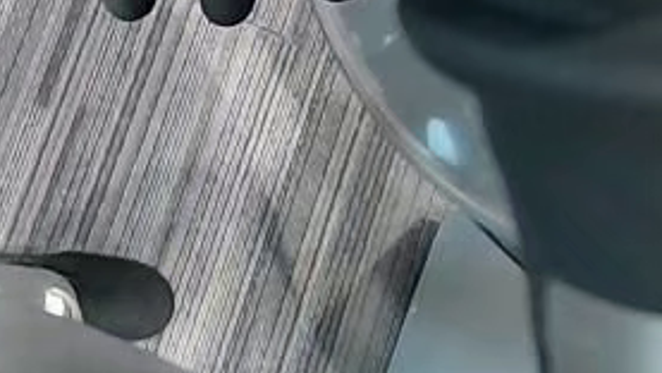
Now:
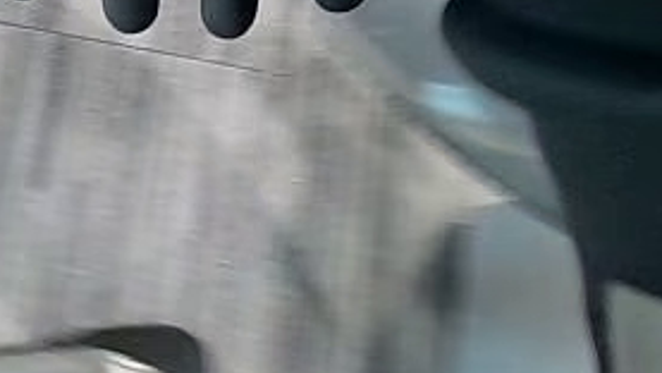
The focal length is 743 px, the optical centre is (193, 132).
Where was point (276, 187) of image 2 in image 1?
[264, 149]
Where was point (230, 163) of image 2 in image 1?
[226, 119]
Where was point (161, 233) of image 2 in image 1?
[149, 172]
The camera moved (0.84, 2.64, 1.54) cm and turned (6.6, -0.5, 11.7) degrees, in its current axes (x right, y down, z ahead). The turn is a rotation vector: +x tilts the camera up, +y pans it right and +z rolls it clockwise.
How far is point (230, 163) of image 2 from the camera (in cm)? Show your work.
Same point in image 1: (226, 119)
Lens distortion: small
Without the rotation = (226, 119) rotated by (-6.6, 0.5, -11.7) degrees = (238, 197)
Shift in y = 197 - 163 = 34 px
Pixels from centre = 197 - 132 = 65 px
Depth = (focal length * move down - pixels from centre * move ahead) / shift = (743 * 2.64 - 65 * 1.54) / 34 = (1961.52 - 100.1) / 34 = 1861.42 / 34 = 54.7 cm
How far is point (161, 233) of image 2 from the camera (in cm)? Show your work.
Same point in image 1: (149, 172)
Lens distortion: small
Without the rotation = (149, 172) rotated by (-6.6, 0.5, -11.7) degrees = (173, 266)
Shift in y = 266 - 233 = 33 px
Pixels from centre = 266 - 132 = 134 px
Depth = (focal length * move down - pixels from centre * move ahead) / shift = (743 * 2.64 - 134 * 1.54) / 33 = (1961.52 - 206.36) / 33 = 1755.16 / 33 = 53.2 cm
